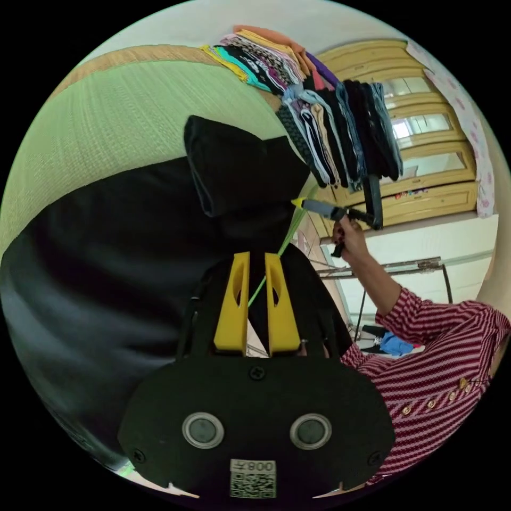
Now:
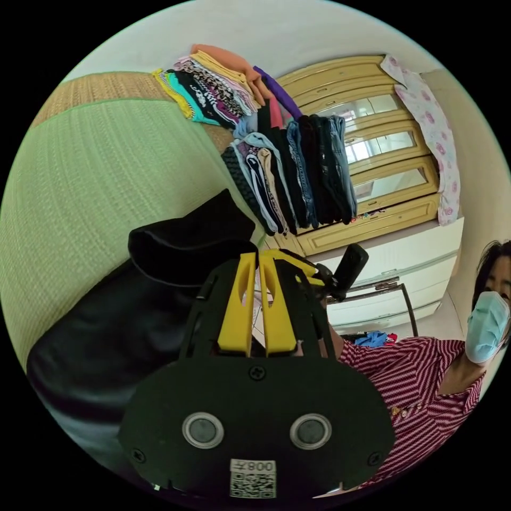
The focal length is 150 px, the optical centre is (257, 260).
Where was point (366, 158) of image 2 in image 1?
[407, 136]
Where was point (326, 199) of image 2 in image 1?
[374, 153]
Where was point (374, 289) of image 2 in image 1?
[417, 266]
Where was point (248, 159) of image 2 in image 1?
[303, 114]
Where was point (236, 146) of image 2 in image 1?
[289, 103]
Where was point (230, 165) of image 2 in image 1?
[285, 120]
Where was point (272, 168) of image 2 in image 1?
[324, 122]
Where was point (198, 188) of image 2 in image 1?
[261, 129]
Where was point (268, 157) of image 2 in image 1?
[320, 112]
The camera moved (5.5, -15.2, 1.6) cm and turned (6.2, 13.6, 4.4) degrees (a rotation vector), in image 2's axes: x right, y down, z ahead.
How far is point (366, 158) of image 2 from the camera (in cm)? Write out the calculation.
In image 1: (407, 136)
Lens distortion: too large to triangulate
Estimated depth ≈ 85.8 cm
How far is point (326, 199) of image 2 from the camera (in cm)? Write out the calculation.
In image 1: (374, 153)
Lens distortion: too large to triangulate
Estimated depth ≈ 45.6 cm
